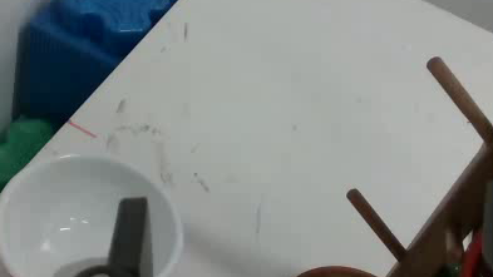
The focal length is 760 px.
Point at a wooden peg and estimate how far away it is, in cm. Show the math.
Position in the image: (439, 72)
Opposite edges: (430, 59), (492, 138)
Span in the image = sqrt((492 - 430)^2 + (138 - 59)^2) = 100 px
Real span: about 6.1 cm
Depth = focal length * real span / span in the image = 760 * 6.1 / 100 = 46.4 cm
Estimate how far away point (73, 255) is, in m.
0.615
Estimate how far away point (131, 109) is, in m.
0.766
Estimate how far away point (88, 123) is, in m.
0.741
